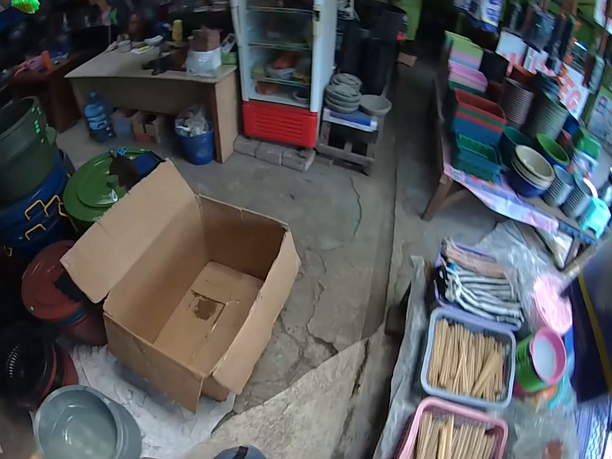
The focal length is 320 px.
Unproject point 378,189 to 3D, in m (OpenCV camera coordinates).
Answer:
(0.536, -0.291, 2.295)

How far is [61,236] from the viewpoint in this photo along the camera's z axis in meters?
1.149

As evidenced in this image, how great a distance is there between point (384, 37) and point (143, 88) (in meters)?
1.880

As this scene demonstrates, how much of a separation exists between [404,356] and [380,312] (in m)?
0.587

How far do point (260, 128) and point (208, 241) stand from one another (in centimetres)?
101.3

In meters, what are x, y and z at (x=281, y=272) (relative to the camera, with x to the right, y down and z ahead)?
(-0.092, 0.163, 1.199)

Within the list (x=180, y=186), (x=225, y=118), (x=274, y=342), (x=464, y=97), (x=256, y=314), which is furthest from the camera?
(x=225, y=118)

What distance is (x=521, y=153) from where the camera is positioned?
1.758 metres

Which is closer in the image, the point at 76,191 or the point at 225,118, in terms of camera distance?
the point at 76,191

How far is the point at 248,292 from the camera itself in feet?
5.239

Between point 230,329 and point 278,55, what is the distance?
5.845 ft

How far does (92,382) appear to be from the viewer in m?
1.126

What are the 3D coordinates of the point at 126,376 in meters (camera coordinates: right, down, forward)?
(-0.810, 0.691, 1.191)

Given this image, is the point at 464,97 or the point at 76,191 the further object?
the point at 464,97

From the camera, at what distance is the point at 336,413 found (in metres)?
1.296

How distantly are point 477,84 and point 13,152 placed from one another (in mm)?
2946

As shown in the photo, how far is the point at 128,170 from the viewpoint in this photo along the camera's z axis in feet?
4.013

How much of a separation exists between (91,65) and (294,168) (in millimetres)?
1837

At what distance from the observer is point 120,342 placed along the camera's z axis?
0.942 metres

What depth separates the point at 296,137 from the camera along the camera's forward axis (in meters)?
2.162

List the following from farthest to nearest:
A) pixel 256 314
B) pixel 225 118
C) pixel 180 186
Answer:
pixel 225 118
pixel 180 186
pixel 256 314

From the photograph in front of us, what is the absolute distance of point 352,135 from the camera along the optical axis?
2.445 meters

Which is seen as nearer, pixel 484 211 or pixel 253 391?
pixel 253 391
